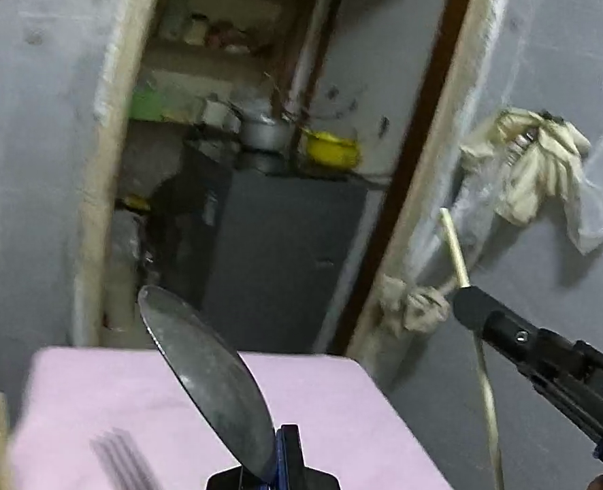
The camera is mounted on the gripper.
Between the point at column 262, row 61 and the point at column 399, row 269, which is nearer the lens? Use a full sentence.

Checking the point at column 399, row 269 against the point at column 262, row 61, the one with less depth is the point at column 399, row 269.

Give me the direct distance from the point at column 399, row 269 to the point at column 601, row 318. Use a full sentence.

The 3D distance between the point at column 399, row 269 and the point at column 601, row 318 comes to 51cm.

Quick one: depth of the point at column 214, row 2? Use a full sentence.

From where the picture was taken, the point at column 214, row 2 is about 177cm away.

